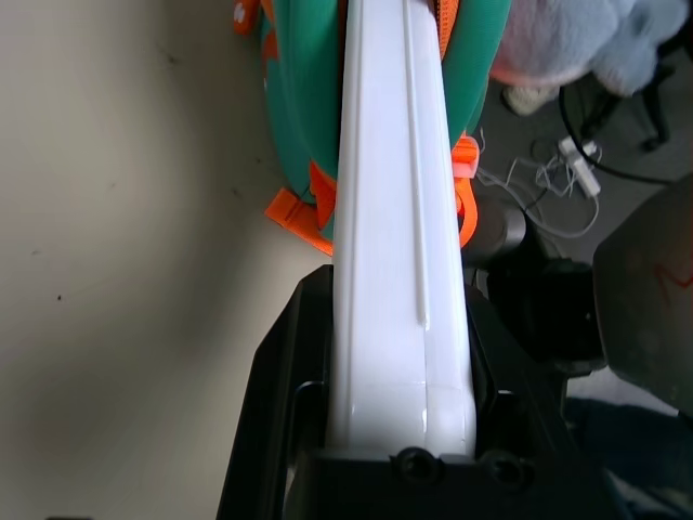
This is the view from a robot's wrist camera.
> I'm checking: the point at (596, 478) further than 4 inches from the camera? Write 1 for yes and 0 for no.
0
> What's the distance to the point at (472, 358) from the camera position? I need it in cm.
9.1 centimeters
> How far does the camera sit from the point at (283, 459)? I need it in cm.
6.6 centimeters
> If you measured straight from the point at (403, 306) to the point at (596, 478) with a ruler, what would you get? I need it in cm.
4.4 centimeters
